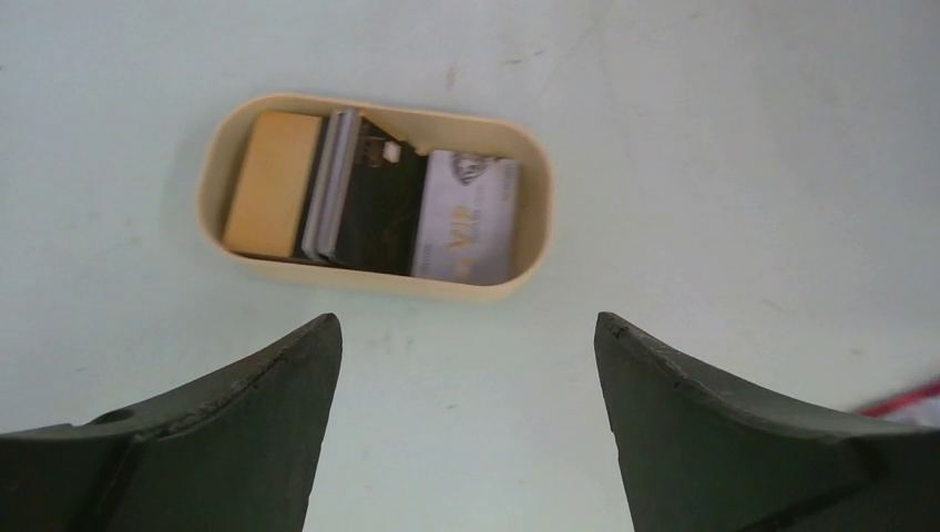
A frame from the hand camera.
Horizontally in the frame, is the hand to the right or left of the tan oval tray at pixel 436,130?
right

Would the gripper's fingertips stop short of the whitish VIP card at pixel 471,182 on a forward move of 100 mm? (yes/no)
yes

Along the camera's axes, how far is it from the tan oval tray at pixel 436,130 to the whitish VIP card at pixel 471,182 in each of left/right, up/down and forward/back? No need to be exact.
right: 21 mm, down: 29 mm and forward: 10 mm

